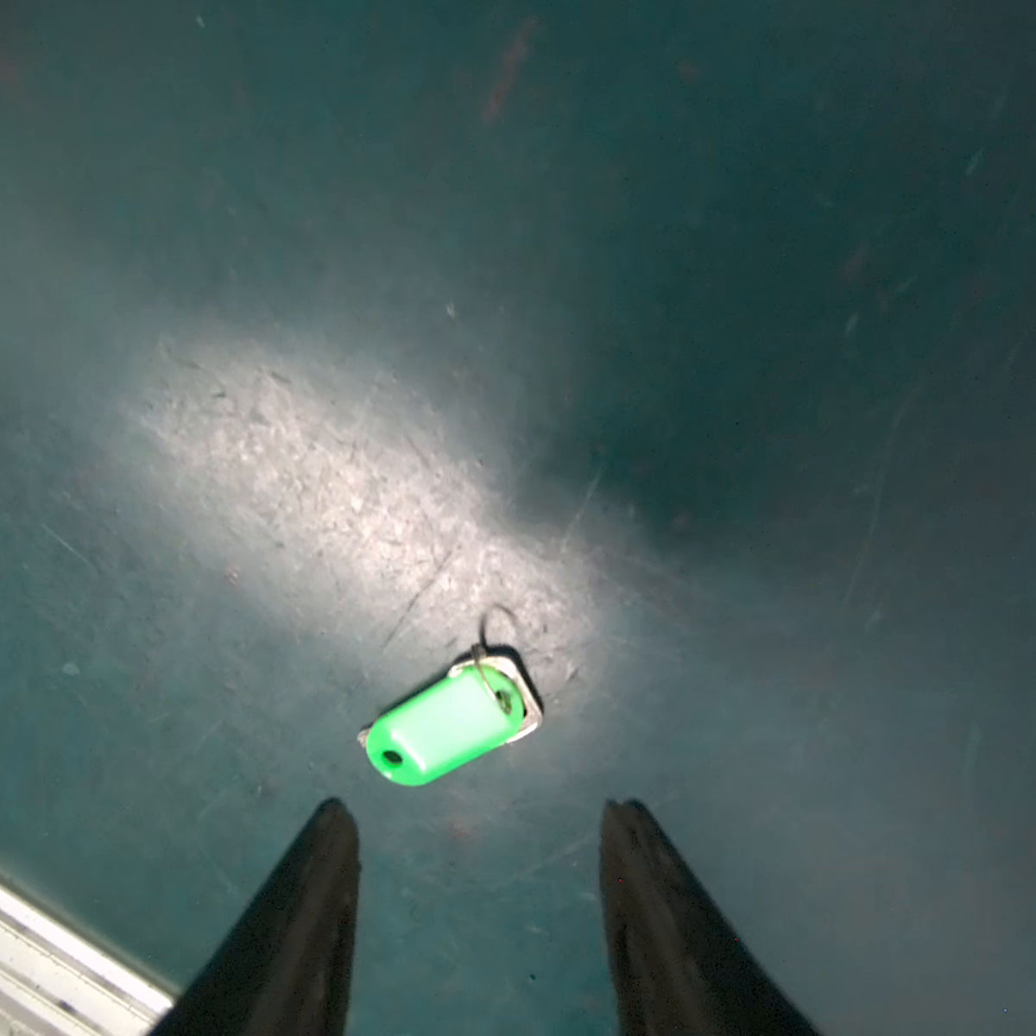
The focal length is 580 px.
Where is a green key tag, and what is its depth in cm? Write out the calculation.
Pixel: (475, 710)
Opposite edges: (429, 686), (472, 759)
Size in the image = √((472 - 429)² + (759 - 686)²) = 85 px
Physical size ≈ 2.3 cm
Distance = focal length × physical size / size in the image = 580 × 2.3 / 85 = 15.7 cm
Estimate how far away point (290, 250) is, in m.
0.131
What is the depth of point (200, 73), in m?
0.124
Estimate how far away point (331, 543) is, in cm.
15.1
